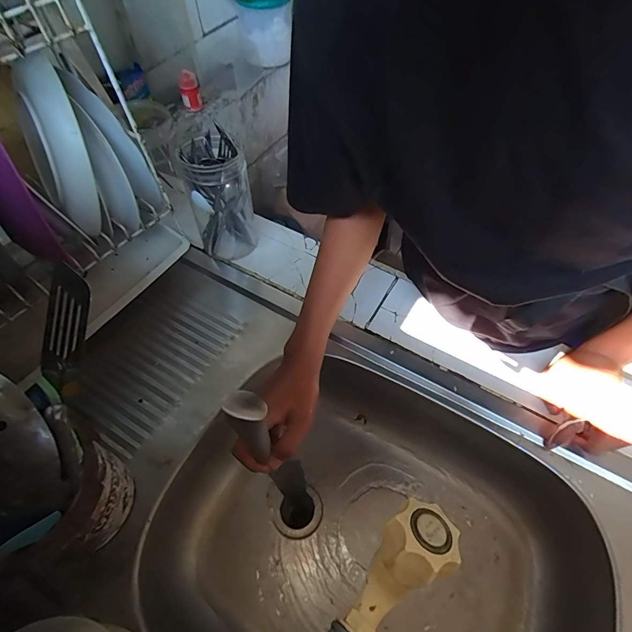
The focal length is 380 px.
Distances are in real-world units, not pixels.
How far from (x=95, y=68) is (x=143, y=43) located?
0.178 meters

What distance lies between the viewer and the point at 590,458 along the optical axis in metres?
0.454

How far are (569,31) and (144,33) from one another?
0.886 meters

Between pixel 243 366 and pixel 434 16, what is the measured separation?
0.421 meters

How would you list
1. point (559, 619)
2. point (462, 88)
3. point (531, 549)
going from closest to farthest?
point (462, 88) < point (559, 619) < point (531, 549)

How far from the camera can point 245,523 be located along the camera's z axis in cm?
50.7

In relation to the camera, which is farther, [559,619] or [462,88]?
[559,619]

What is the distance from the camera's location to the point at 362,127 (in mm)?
263

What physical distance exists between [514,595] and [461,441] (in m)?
0.186

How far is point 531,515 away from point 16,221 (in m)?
0.768

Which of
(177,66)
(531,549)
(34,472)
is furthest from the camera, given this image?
(177,66)

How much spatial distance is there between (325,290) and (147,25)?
0.750m

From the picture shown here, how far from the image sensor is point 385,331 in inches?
21.38

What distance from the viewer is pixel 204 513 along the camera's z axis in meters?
0.497

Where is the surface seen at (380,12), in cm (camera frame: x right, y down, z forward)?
(3.5, -16.7, 20.7)

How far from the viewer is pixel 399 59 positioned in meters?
0.223

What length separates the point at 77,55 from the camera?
1.987 ft

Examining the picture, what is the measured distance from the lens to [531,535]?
472mm

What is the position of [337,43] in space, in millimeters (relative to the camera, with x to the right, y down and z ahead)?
(13, -161, 222)

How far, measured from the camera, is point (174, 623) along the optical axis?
43.7 centimetres

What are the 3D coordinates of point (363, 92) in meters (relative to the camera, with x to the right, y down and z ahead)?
(0.030, -0.143, 0.241)

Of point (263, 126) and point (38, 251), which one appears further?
point (263, 126)

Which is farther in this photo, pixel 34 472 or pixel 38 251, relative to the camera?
pixel 38 251
